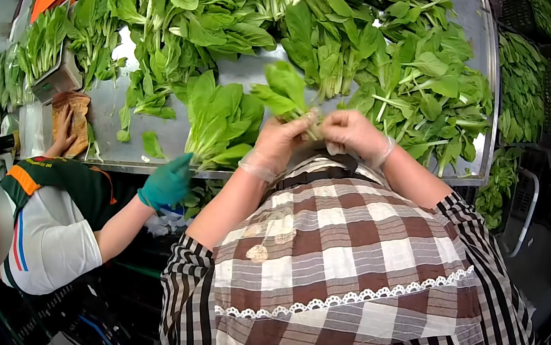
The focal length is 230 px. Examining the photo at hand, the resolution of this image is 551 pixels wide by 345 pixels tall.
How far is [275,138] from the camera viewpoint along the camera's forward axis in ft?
1.214

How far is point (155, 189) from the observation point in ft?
1.435

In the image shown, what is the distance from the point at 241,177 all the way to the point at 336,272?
0.741 ft

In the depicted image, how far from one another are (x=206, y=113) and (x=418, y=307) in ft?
1.588

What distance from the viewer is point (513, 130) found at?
47.5cm

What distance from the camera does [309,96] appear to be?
19.24 inches

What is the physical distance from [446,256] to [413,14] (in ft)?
1.609

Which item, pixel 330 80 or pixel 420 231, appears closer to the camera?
pixel 420 231

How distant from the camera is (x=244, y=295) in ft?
0.607

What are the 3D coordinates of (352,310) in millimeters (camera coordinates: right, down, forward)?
(60, 114, 159)

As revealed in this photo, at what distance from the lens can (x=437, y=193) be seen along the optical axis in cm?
31.0

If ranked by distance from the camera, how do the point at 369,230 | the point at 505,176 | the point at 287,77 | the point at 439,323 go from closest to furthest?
the point at 439,323 → the point at 369,230 → the point at 287,77 → the point at 505,176

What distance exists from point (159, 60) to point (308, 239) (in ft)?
1.488

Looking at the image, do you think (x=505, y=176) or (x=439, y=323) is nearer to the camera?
(x=439, y=323)

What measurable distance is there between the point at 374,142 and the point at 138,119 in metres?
0.564

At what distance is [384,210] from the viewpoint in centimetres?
23.6

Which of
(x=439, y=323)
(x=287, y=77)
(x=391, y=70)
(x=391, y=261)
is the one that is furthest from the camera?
(x=391, y=70)

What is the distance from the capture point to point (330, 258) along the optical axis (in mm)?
201

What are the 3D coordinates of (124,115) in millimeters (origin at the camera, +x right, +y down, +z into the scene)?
(-411, -147, 523)

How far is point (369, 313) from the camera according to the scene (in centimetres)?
15.4

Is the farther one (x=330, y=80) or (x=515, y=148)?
(x=515, y=148)

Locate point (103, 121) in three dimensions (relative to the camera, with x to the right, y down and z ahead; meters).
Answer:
(-0.512, -0.143, 0.541)

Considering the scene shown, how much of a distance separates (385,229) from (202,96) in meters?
0.440
